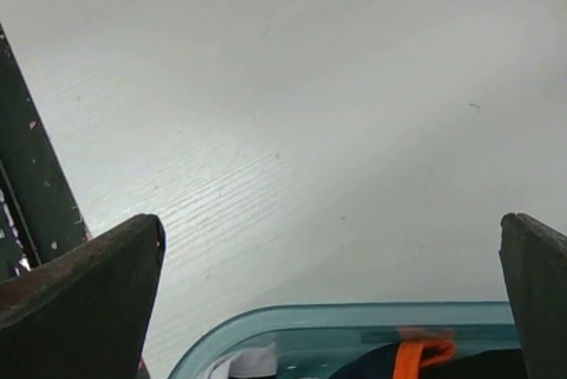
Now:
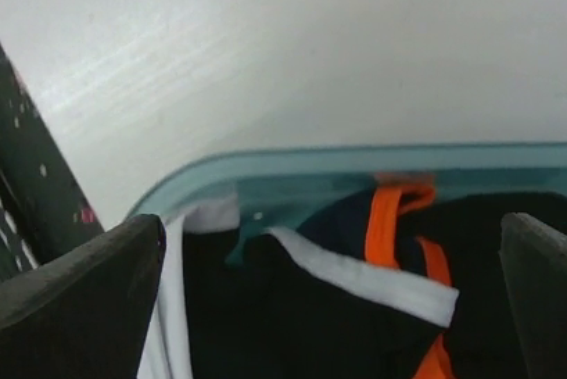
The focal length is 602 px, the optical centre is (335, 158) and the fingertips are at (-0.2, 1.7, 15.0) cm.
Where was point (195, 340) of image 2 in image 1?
out of view
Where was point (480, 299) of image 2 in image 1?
out of view
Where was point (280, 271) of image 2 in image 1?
out of view
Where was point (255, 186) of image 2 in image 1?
[292, 339]
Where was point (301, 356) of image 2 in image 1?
out of view
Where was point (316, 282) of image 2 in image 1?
out of view
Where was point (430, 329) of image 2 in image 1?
out of view
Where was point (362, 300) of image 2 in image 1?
out of view
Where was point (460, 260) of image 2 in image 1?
out of view
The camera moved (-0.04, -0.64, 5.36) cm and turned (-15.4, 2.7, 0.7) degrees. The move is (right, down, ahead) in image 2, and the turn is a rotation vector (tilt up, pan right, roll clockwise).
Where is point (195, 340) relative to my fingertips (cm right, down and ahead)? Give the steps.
Same point in image 1: out of view, so can't triangulate
Depth ≈ 27.7 cm
Right of the camera = (x − centre x) × depth / focal length = (195 − 335) × 27.7 / 602 = -6.4 cm
Down from the camera = (y − centre y) × depth / focal length = (340 − 158) × 27.7 / 602 = 8.4 cm
Offset = (right, down, depth) − fingertips = (-6.4, 8.4, 27.7) − (-0.2, 1.7, 15.0) = (-6.2, 6.7, 12.7) cm
Would the fingertips close on that exact spot? no
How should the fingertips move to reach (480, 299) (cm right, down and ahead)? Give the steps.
Same point in image 1: out of view, so can't triangulate
Depth ≈ 33.6 cm
Right of the camera = (x − centre x) × depth / focal length = (480 − 335) × 33.6 / 602 = 8.1 cm
Down from the camera = (y − centre y) × depth / focal length = (299 − 158) × 33.6 / 602 = 7.9 cm
Offset = (right, down, depth) − fingertips = (8.1, 7.9, 33.6) − (-0.2, 1.7, 15.0) = (8.3, 6.2, 18.6) cm
Would the fingertips close on that exact spot? no
